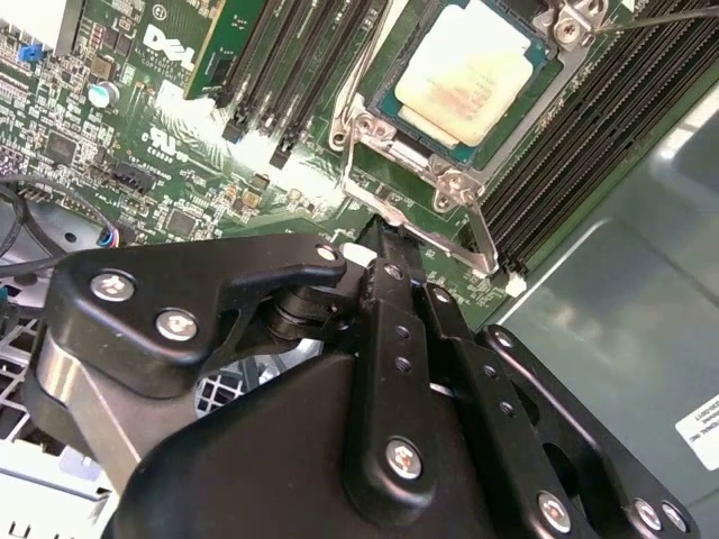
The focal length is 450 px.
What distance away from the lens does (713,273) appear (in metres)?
0.15

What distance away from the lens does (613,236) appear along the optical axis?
194 millimetres

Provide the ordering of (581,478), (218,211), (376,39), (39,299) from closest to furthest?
(581,478)
(376,39)
(218,211)
(39,299)

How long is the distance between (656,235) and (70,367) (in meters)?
0.20

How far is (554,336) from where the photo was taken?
0.20 m

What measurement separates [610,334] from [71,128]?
0.780 feet

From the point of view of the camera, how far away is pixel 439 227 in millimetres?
214

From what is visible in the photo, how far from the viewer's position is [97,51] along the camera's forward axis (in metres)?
0.17

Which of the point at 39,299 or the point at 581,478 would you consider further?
the point at 39,299

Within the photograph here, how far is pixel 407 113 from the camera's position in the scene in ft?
0.59

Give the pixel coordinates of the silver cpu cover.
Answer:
(357, 131)

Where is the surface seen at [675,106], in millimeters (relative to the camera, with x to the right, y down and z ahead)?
(133, -67, 184)

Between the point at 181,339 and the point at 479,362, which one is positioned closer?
the point at 181,339

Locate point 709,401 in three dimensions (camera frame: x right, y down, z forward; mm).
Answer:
(106, 40, 132)

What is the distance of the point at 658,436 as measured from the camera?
0.460 feet

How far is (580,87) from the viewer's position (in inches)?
7.09

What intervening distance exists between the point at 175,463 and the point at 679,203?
0.644ft

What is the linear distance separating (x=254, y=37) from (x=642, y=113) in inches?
6.35
